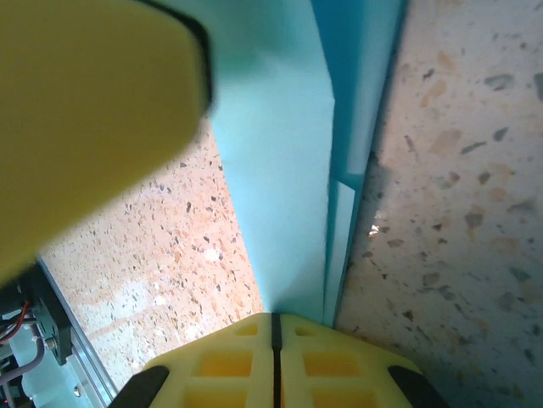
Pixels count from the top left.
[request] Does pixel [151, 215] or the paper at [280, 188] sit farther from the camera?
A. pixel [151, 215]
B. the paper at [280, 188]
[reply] A
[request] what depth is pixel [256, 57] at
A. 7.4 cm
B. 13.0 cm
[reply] A
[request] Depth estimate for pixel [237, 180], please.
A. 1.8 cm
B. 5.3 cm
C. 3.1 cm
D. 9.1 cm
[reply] D
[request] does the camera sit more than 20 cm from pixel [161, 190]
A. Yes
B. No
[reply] B
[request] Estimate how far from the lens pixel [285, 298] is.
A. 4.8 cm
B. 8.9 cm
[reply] B
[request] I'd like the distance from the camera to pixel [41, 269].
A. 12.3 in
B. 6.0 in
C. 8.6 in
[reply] A
